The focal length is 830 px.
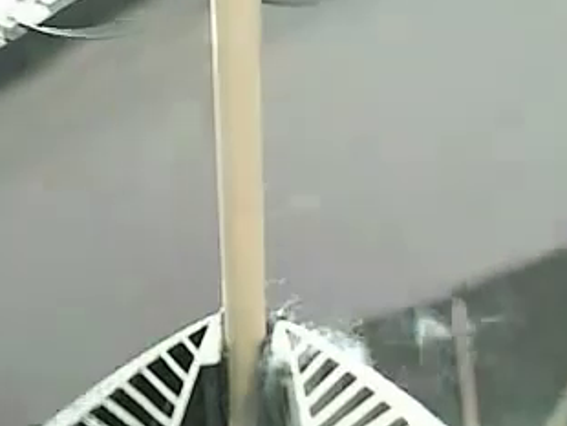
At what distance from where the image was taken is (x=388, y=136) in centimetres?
49.1

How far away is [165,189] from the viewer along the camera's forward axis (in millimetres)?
506

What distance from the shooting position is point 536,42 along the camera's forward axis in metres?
0.453

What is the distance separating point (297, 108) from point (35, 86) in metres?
0.146

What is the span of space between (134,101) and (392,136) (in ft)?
0.496

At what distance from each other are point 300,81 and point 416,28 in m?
0.068

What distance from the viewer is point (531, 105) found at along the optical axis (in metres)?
0.480

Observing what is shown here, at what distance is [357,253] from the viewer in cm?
55.4

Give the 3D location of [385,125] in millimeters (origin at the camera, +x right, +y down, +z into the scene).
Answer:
(59, -51, 486)

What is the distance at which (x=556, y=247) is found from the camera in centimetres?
55.9

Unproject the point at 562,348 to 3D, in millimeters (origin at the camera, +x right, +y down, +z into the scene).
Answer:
(171, 83, 523)

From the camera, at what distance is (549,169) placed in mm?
512

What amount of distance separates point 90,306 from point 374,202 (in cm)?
21.0

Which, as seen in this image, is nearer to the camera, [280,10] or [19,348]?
[280,10]

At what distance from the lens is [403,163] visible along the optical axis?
50.6 cm

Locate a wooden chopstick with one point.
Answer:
(235, 130)
